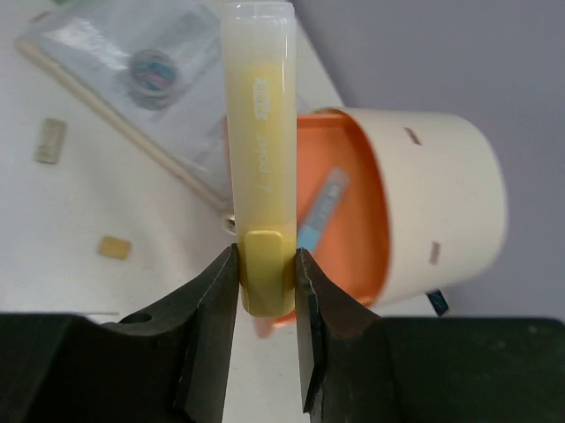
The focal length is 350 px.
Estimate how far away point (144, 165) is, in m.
0.46
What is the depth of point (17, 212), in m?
0.40
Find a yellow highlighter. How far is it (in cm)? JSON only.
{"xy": [258, 30], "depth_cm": 10.6}
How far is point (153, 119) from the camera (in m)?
0.47
